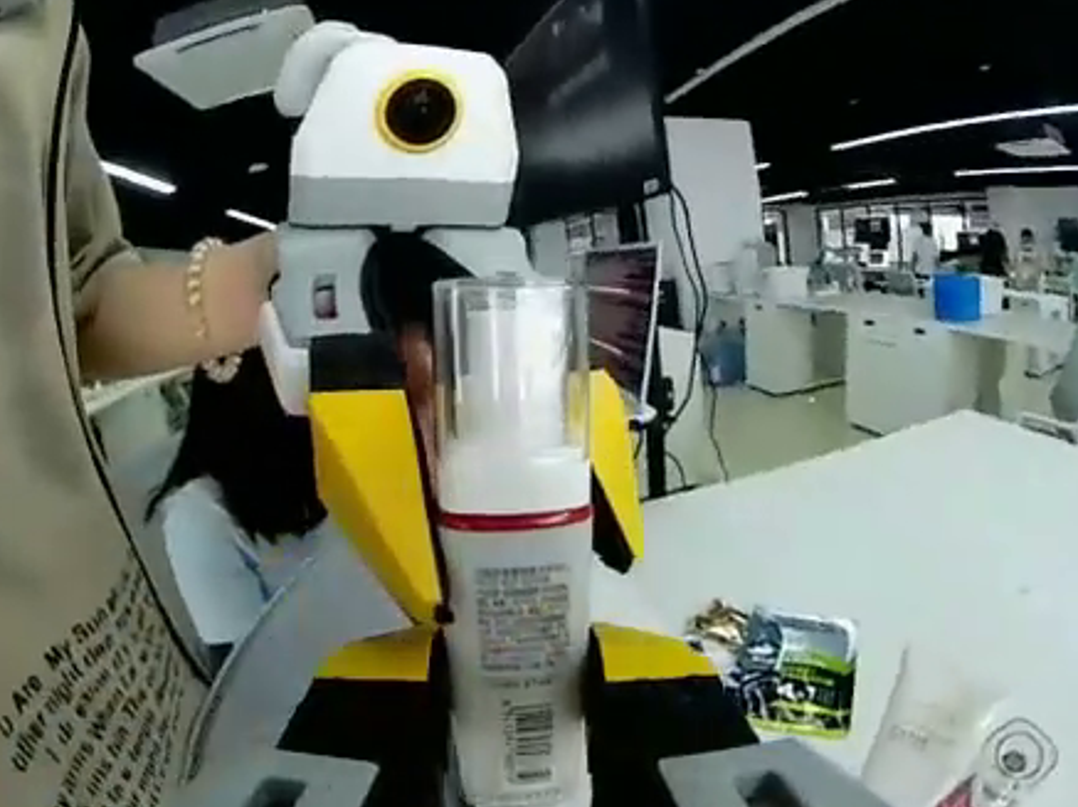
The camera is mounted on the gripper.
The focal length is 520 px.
The physical width of the tall white squeeze tube comes out to 1in.
The tall white squeeze tube lies at roughly 3in from the camera.
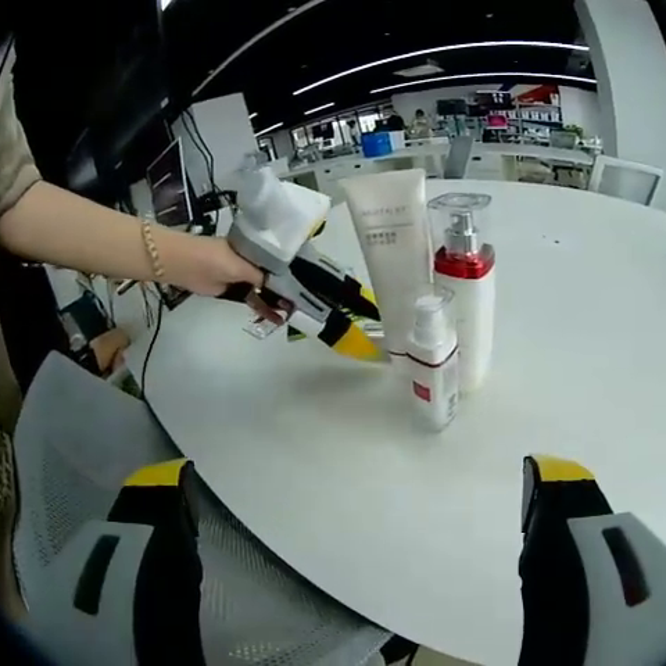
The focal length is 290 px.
The small bottle at 432,353 lies at roughly 7in from the camera.
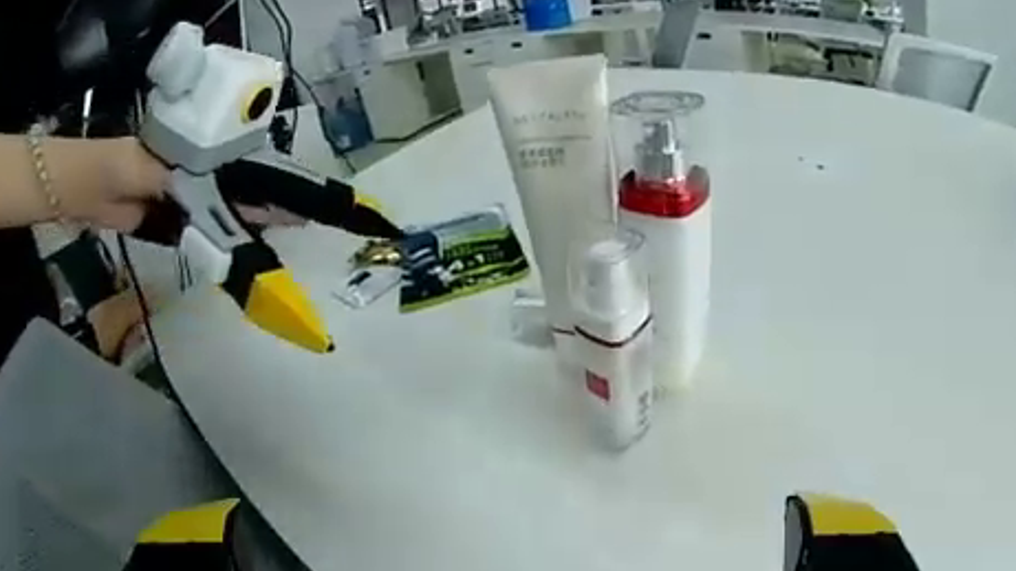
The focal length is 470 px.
The small bottle at 613,356 lies at roughly 8in from the camera.
